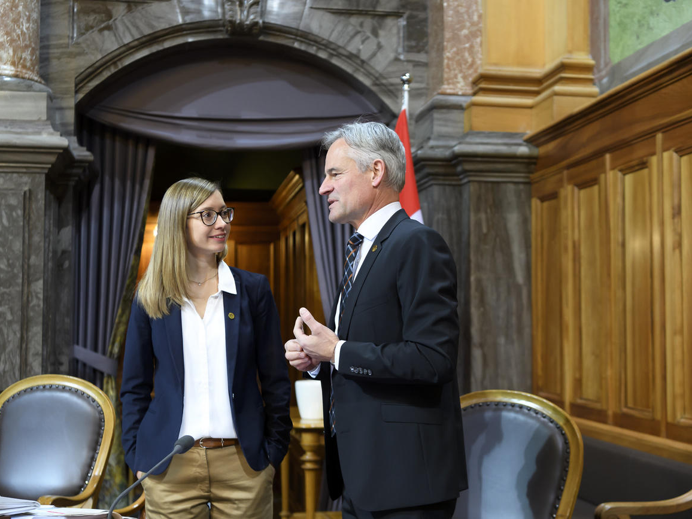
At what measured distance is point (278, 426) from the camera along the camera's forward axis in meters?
2.39

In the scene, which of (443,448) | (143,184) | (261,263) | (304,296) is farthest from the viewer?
(261,263)

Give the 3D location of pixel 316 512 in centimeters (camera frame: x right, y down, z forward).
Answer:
(-16, 136, 431)

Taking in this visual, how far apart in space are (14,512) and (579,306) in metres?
2.82

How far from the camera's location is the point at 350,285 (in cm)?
188

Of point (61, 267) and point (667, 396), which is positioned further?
point (61, 267)

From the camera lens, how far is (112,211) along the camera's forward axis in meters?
4.89

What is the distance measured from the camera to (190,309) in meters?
2.36

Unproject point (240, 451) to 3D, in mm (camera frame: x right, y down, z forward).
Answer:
(-298, 545, 2269)

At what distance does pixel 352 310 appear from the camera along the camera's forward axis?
71.5 inches

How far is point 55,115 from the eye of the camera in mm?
4432

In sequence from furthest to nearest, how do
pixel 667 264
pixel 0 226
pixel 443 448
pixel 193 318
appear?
1. pixel 0 226
2. pixel 667 264
3. pixel 193 318
4. pixel 443 448

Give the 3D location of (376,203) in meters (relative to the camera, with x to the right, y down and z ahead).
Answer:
(0.07, -0.13, 1.91)

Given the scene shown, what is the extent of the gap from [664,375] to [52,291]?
10.4 ft

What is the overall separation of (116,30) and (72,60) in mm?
309

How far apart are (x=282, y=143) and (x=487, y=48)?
1373 millimetres

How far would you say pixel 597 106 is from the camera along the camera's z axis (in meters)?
3.59

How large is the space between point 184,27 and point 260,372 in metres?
2.88

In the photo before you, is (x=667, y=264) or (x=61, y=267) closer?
(x=667, y=264)

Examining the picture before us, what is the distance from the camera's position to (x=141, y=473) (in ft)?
7.37

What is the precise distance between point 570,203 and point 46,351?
110 inches

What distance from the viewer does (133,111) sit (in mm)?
4865

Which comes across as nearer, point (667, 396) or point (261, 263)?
point (667, 396)
